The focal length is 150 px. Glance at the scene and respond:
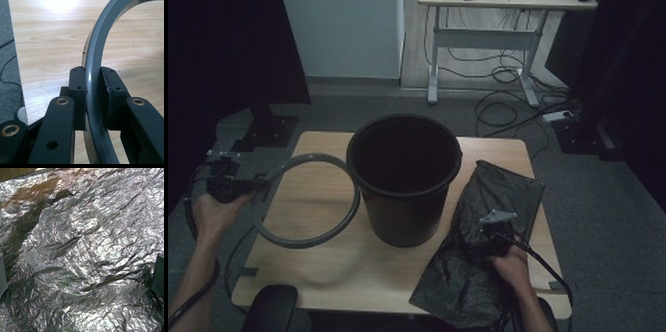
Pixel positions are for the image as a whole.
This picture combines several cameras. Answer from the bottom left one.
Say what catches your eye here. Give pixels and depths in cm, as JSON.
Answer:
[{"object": "bag", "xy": [74, 246], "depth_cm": 10.9}]

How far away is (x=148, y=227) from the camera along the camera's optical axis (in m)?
0.123

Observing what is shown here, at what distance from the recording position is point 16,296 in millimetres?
81

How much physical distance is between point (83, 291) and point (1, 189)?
0.359 ft

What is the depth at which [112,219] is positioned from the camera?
12.4 cm

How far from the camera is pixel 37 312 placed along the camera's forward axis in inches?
3.43

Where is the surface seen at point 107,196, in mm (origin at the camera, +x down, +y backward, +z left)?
(-47, -134, -22)

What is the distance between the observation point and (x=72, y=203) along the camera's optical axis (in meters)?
0.127

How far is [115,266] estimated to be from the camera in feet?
0.346

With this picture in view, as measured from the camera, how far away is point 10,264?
88 mm

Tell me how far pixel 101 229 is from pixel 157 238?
43mm

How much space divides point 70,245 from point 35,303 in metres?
0.046

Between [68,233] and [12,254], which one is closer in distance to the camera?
[12,254]

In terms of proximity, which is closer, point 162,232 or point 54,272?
point 54,272

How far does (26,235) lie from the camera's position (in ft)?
0.350

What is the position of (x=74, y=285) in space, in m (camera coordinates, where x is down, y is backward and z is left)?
(0.023, -0.097, 0.005)

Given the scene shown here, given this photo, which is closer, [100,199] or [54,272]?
[54,272]
